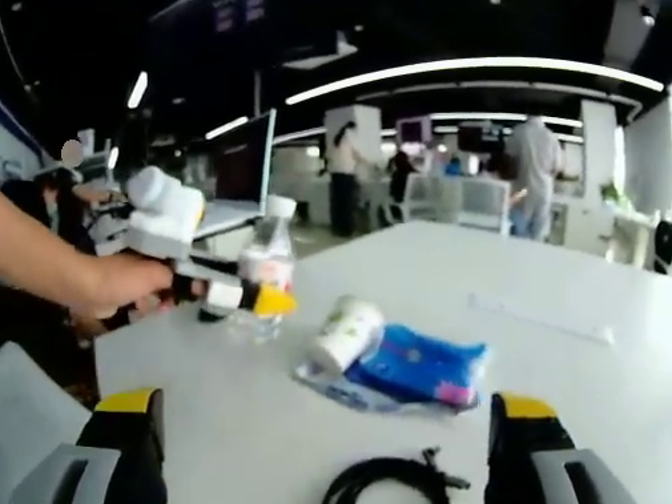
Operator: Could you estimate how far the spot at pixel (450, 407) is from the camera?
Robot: About 24.6 centimetres from the camera.
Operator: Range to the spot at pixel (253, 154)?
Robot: Approximately 64.2 centimetres.
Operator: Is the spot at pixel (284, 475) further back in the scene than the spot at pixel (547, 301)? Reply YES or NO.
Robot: NO
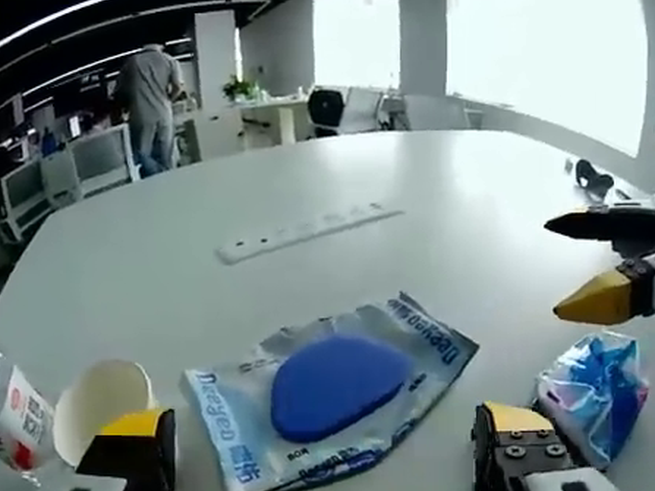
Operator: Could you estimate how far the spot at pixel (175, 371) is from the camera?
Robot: About 23.2 centimetres from the camera.
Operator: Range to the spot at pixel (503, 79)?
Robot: Approximately 191.3 centimetres.
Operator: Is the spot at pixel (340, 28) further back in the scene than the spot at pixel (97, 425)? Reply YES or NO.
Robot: YES
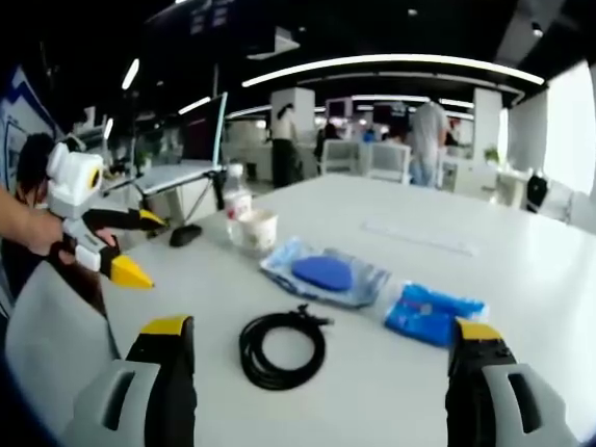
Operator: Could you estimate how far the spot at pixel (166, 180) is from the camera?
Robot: About 56.3 centimetres from the camera.
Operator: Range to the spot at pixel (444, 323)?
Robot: Approximately 22.1 centimetres.
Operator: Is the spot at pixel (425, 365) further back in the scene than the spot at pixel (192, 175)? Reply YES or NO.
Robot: NO
